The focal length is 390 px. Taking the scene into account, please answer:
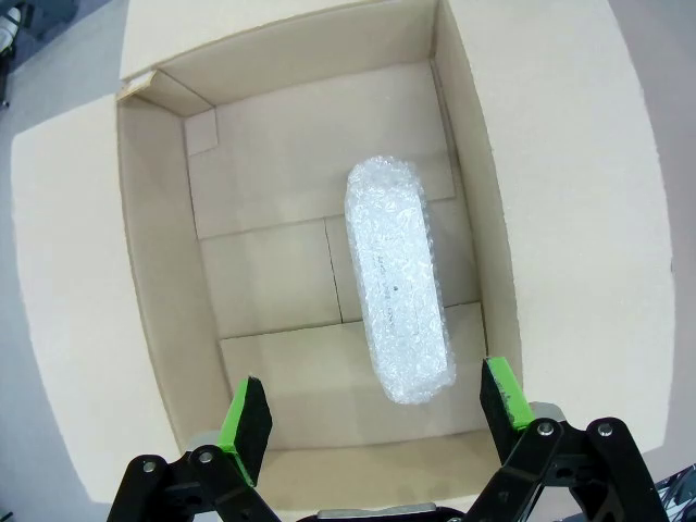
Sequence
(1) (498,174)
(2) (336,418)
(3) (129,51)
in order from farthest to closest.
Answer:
1. (2) (336,418)
2. (3) (129,51)
3. (1) (498,174)

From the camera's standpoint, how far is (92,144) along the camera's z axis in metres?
0.248

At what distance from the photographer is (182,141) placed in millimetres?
345

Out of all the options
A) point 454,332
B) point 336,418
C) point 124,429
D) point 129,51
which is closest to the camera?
point 129,51

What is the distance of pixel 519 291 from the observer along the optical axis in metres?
0.220

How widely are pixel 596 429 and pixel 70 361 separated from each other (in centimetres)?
34.1

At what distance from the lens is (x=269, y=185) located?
13.45 inches

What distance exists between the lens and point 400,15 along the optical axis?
23.5 cm

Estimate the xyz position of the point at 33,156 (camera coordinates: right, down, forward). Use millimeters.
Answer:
(-262, -92, 246)

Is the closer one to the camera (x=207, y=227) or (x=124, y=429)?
(x=124, y=429)

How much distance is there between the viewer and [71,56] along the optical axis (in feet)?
4.406

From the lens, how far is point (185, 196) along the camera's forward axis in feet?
1.129

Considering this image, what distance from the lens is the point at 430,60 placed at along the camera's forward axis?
0.308m

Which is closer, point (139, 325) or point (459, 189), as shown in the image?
point (139, 325)

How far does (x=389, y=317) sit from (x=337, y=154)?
15.2 centimetres

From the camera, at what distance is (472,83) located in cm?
21.5

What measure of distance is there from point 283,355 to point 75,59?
1.875m

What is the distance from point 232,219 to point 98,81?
157.1 cm

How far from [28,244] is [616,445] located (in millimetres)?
380

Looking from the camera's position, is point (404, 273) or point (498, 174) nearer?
point (498, 174)

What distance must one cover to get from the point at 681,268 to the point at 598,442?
1.142ft

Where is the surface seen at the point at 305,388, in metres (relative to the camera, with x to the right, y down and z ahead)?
(-0.038, 0.114, 0.352)

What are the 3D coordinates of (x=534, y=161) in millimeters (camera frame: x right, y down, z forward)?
(112, -62, 211)
